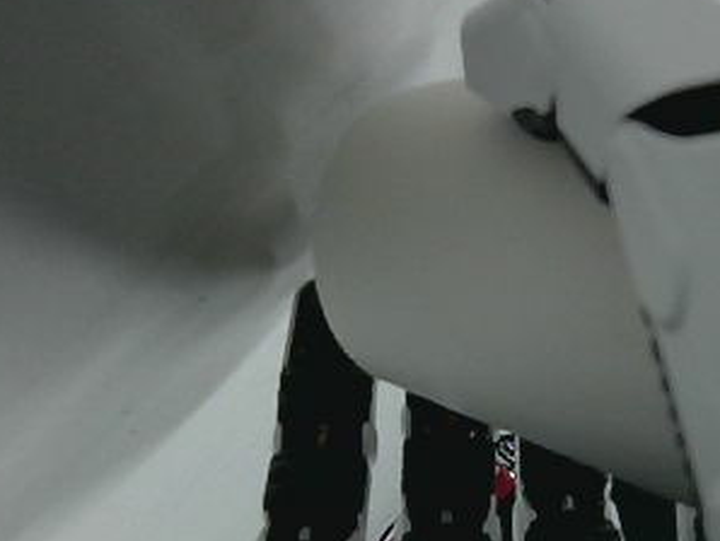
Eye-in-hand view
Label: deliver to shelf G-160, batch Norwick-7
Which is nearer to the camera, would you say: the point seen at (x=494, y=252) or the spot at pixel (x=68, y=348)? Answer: The point seen at (x=494, y=252)
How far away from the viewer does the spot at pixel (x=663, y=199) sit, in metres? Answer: 0.080 meters
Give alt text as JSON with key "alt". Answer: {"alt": "Dim close-up of a smooth, rounded pale shape above dark upright strips, with a grey shadowed background"}
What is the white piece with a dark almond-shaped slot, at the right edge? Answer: Probably part of the gripper
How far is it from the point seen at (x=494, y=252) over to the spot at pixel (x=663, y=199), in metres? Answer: 0.047 meters
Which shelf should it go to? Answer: It should go to shelf G-160.
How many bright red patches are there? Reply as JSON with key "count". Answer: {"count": 1}
